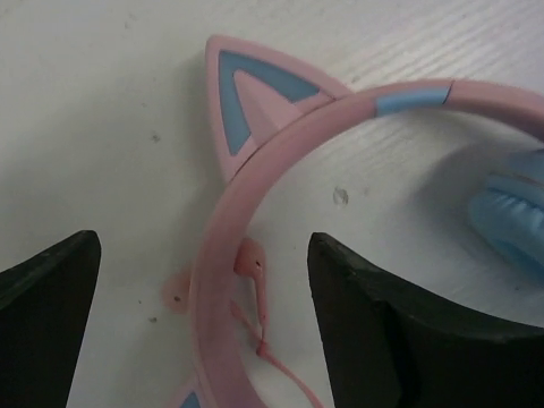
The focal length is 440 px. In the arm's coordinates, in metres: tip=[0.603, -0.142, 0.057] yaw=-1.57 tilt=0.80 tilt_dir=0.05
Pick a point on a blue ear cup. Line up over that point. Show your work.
Blue ear cup: at (524, 211)
Spot straight below the gripper: (200, 227)
Gap right in the image ~ 0.108 m
Gap up in the image ~ 0.008 m
Image right, in the arm's axes = (cos(yaw), sin(yaw)) = (cos(-1.57), sin(-1.57)) = (0.001, -1.000)
Image up, in the arm's axes = (-sin(yaw), cos(yaw)) = (1.000, 0.001)
Move = gap right * image right + gap up * image up = 0.108 * (0.001, -1.000) + 0.008 * (1.000, 0.001) = (0.008, -0.108) m
Goal = tip + move = (0.603, -0.142) + (0.008, -0.108) = (0.611, -0.250) m
Distance to move = sqrt(0.008**2 + (-0.108)**2) = 0.108 m
Lined up already (within 0.02 m)? 0.108 >= 0.02, so no
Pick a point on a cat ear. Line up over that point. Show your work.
Cat ear: at (262, 88)
Spot straight below the gripper: (200, 227)
Gap right in the image ~ 0.023 m
Gap up in the image ~ 0.051 m
Image right, in the arm's axes = (cos(yaw), sin(yaw)) = (cos(-1.57), sin(-1.57)) = (0.001, -1.000)
Image up, in the arm's axes = (-sin(yaw), cos(yaw)) = (1.000, 0.001)
Move = gap right * image right + gap up * image up = 0.023 * (0.001, -1.000) + 0.051 * (1.000, 0.001) = (0.051, -0.023) m
Goal = tip + move = (0.603, -0.142) + (0.051, -0.023) = (0.654, -0.165) m
Distance to move = sqrt(0.051**2 + (-0.023)**2) = 0.056 m
Lined up already (within 0.02 m)? 0.056 >= 0.02, so no
